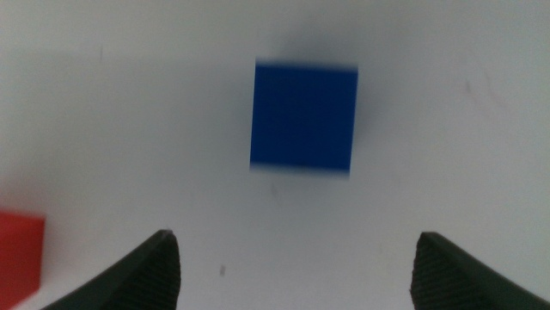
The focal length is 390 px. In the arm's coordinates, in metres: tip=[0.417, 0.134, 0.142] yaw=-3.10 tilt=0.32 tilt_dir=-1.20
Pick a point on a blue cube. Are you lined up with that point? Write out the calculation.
Blue cube: at (304, 95)
Where the gripper would land: (307, 195)
Gap right in the picture ≈ -0.001 m
Gap up in the picture ≈ 0.056 m
Picture right, in the arm's axes = (cos(yaw), sin(yaw)) = (cos(-3.10), sin(-3.10)) = (-0.999, -0.042)
Picture up, in the arm's axes = (-sin(yaw), cos(yaw)) = (0.042, -0.999)
Move = gap right * picture right + gap up * picture up = -0.001 * (-0.999, -0.042) + 0.056 * (0.042, -0.999) = (0.003, -0.056) m
New position = tip + move = (0.417, 0.134) + (0.003, -0.056) = (0.420, 0.078) m
Distance to move = sqrt(0.003^2 + (-0.056)^2) = 0.056 m
Lined up (within 0.02 m)? 0.056 >= 0.02, so no
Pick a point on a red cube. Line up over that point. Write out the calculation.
Red cube: at (21, 226)
Where the gripper would land: (307, 195)
Gap right in the picture ≈ -0.174 m
Gap up in the picture ≈ -0.021 m
Picture right, in the arm's axes = (cos(yaw), sin(yaw)) = (cos(-3.10), sin(-3.10)) = (-0.999, -0.042)
Picture up, in the arm's axes = (-sin(yaw), cos(yaw)) = (0.042, -0.999)
Move = gap right * picture right + gap up * picture up = -0.174 * (-0.999, -0.042) + (-0.021) * (0.042, -0.999) = (0.173, 0.028) m
New position = tip + move = (0.417, 0.134) + (0.173, 0.028) = (0.590, 0.162) m
Distance to move = sqrt(0.173^2 + 0.028^2) = 0.175 m
Lined up to begin with (within 0.02 m)? 0.175 >= 0.02, so no
